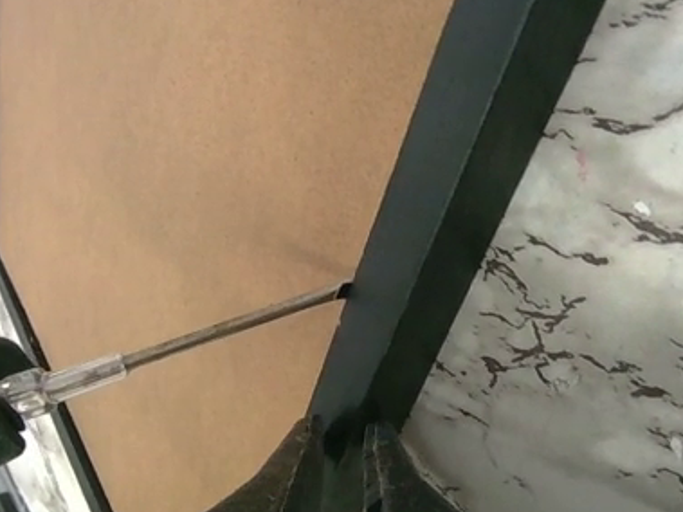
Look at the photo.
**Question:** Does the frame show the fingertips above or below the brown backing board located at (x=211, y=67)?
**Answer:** below

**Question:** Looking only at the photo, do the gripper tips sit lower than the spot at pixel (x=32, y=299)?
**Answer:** yes

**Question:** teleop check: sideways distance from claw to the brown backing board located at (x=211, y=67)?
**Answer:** 3.8 centimeters left

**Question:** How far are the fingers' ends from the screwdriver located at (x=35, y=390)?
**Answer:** 6.1 centimeters

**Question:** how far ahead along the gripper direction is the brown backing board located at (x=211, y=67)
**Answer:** 9.7 centimeters

